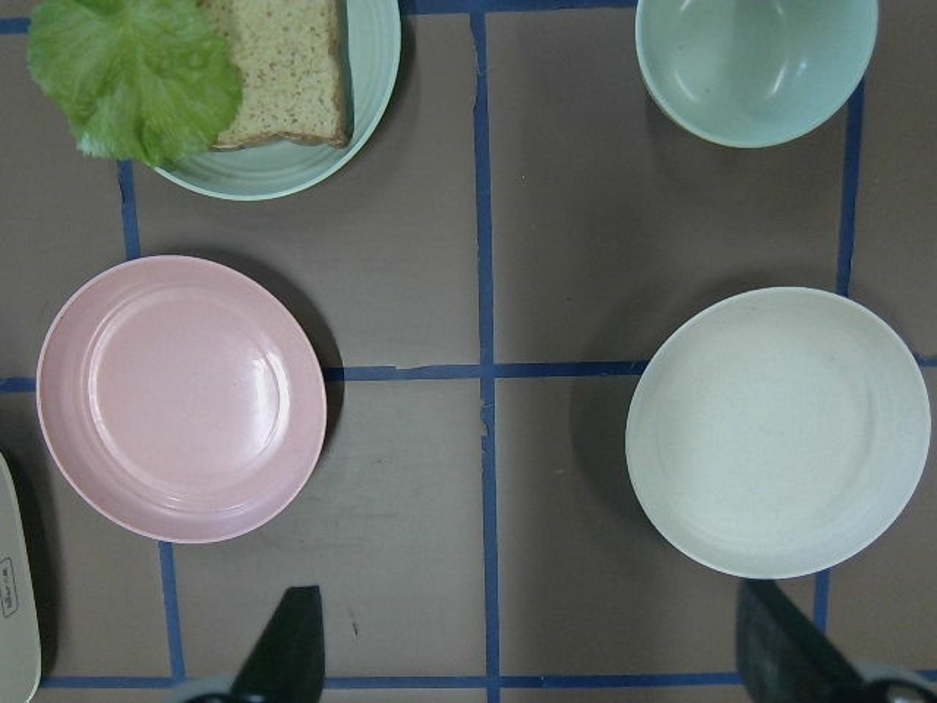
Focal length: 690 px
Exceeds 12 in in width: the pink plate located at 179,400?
Nope.
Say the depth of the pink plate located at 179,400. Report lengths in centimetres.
49.4 cm.
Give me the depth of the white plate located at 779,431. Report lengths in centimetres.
48.1 cm.
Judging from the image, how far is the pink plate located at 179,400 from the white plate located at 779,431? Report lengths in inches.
16.9 in.
